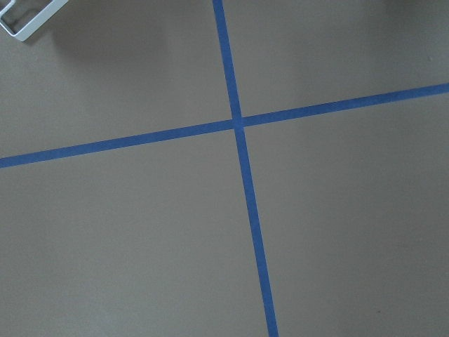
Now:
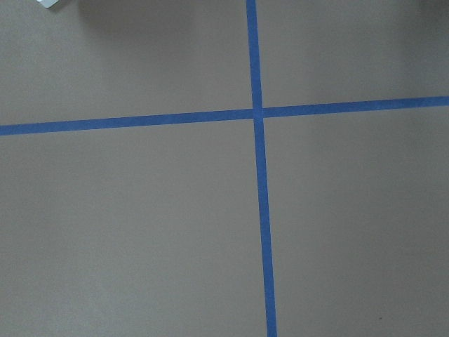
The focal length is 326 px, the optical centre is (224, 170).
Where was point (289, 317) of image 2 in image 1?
[289, 320]
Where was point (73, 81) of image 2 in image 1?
[54, 110]
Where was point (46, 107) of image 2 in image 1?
[31, 138]
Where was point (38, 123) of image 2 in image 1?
[25, 154]
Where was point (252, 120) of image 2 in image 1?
[233, 130]
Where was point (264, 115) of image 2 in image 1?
[244, 124]
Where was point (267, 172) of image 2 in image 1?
[253, 179]
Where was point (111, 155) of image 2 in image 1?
[99, 178]
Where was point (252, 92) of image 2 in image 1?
[231, 103]
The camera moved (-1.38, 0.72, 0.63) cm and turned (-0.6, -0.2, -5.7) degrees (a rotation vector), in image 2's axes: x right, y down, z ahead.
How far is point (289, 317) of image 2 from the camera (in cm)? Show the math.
Match in image 1: (289, 320)
Lens distortion: small
Corrected for the turn = (289, 320) rotated by (0.6, 0.2, 5.7) degrees = (275, 322)
Shift in x = 275 - 289 = -14 px
Pixels from centre = 275 - 224 = 51 px
Depth = (focal length * move right - pixels from centre * move ahead) / shift = (326 * (-1.38) - 51 * 0.63) / (-14) = (-449.88 - 32.13) / (-14) = -482.01 / (-14) = 34.4 cm
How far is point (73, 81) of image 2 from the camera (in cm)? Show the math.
Match in image 1: (54, 110)
Lens distortion: small
Corrected for the turn = (54, 110) rotated by (0.6, 0.2, 5.7) degrees = (62, 90)
Shift in x = 62 - 73 = -11 px
Pixels from centre = 62 - 224 = -162 px
Depth = (focal length * move right - pixels from centre * move ahead) / shift = (326 * (-1.38) - (-162) * 0.63) / (-11) = (-449.88 - (-102.06)) / (-11) = -347.82 / (-11) = 31.6 cm
